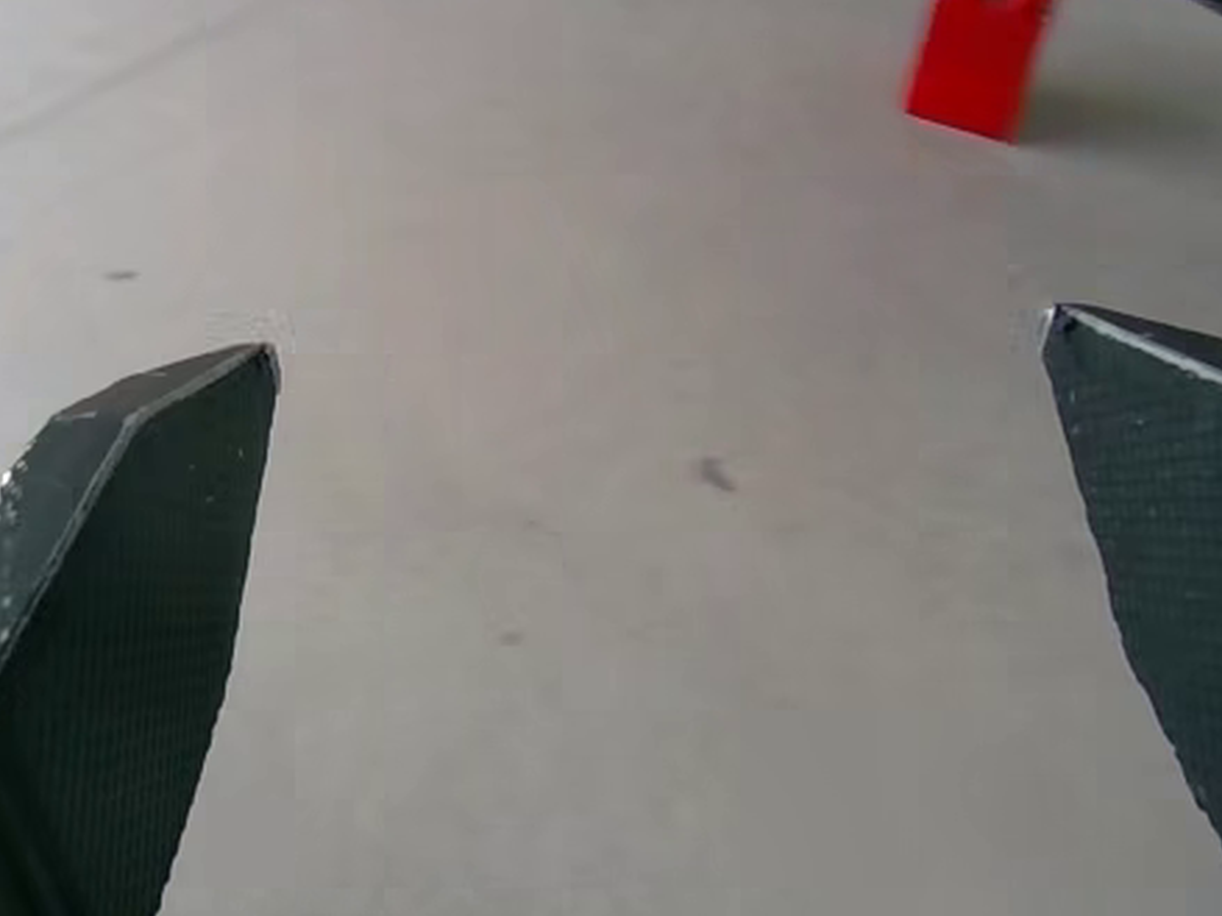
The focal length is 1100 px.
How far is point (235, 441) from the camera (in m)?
0.09
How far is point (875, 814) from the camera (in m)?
0.17
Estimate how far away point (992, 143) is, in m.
0.31
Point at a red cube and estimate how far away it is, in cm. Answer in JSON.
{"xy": [978, 43], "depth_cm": 30.0}
